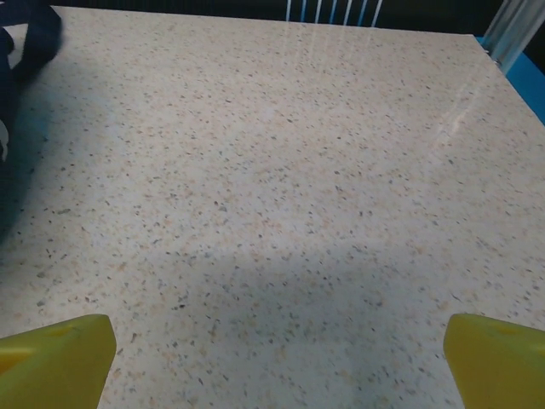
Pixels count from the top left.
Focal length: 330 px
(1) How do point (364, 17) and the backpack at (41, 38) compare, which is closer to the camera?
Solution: It's the backpack at (41, 38).
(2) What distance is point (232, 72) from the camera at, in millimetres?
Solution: Its depth is about 322 millimetres.
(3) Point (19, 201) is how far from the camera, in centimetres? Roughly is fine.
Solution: It's 21 centimetres away.
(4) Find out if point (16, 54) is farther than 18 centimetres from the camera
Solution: yes
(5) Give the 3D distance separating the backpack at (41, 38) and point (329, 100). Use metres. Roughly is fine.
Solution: About 0.27 metres apart.
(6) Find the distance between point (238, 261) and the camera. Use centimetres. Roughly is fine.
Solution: It's about 20 centimetres away.
